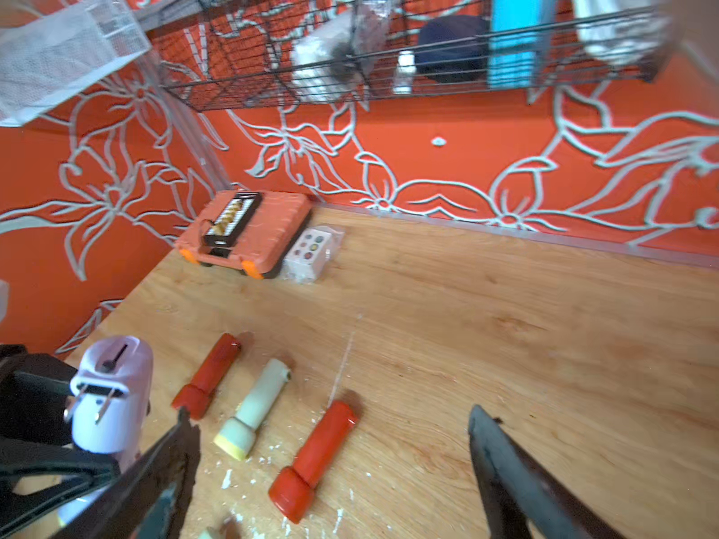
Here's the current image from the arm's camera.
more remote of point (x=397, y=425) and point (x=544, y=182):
Point (x=544, y=182).
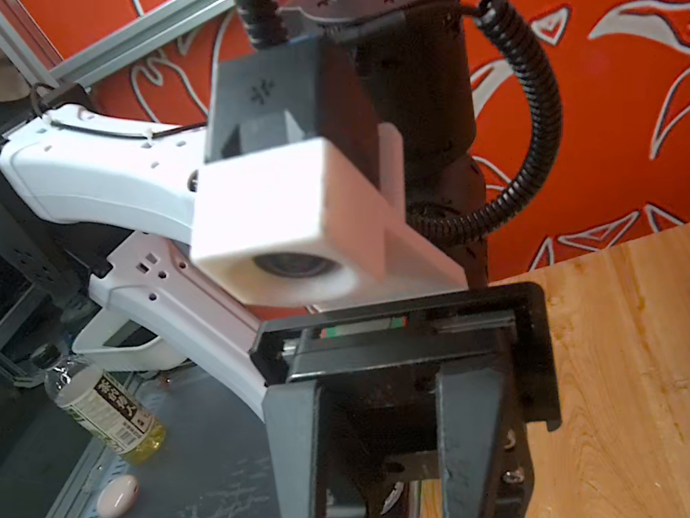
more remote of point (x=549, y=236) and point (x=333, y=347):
Point (x=549, y=236).
